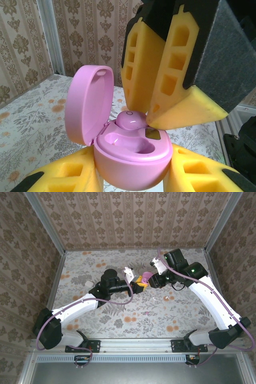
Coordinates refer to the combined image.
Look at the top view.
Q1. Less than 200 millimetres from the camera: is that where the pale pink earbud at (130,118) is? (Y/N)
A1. Y

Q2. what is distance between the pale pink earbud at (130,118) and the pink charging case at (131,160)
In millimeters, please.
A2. 34 millimetres

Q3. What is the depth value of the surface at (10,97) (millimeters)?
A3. 587 millimetres

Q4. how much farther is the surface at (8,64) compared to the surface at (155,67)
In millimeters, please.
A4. 440 millimetres

